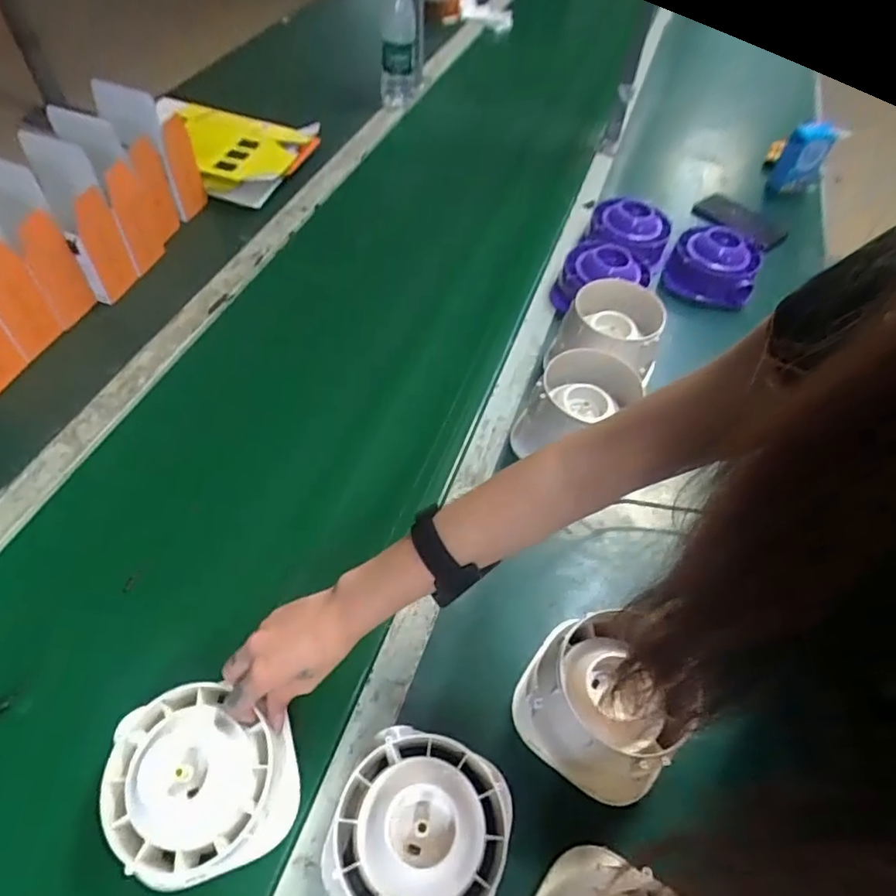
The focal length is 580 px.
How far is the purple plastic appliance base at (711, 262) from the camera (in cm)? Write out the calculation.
Opposite edges: (670, 253), (755, 282)
Physical span: about 14.1 cm
Apparent span = sqrt((755 - 670)^2 + (282 - 253)^2) = 90 px
Depth = focal length * physical span / apparent span = 580 * 14.1 / 90 = 90.9 cm
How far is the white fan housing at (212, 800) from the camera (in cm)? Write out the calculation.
Opposite edges: (192, 682), (191, 888)
Physical span: about 16.4 cm
Apparent span = sqrt((192 - 191)^2 + (888 - 682)^2) = 206 px
Depth = focal length * physical span / apparent span = 580 * 16.4 / 206 = 46.2 cm
